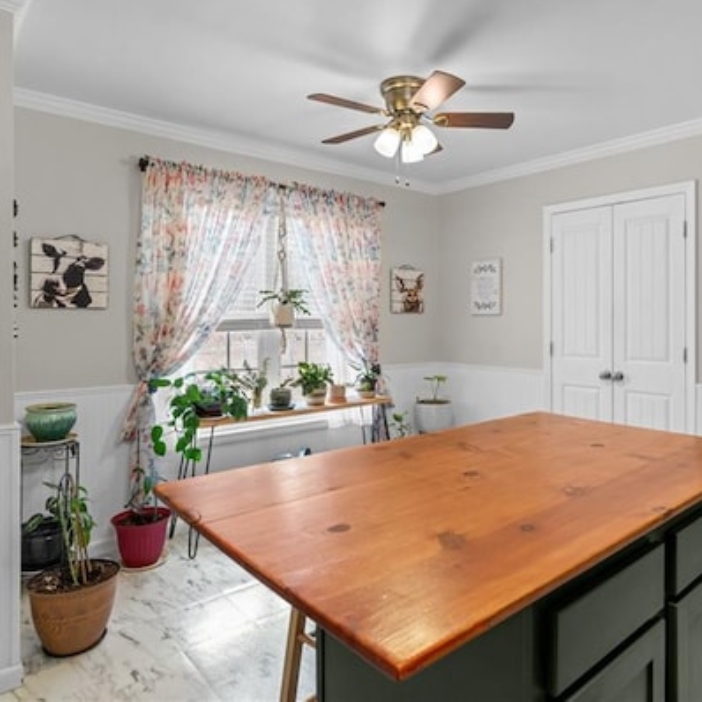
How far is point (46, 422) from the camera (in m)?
2.744
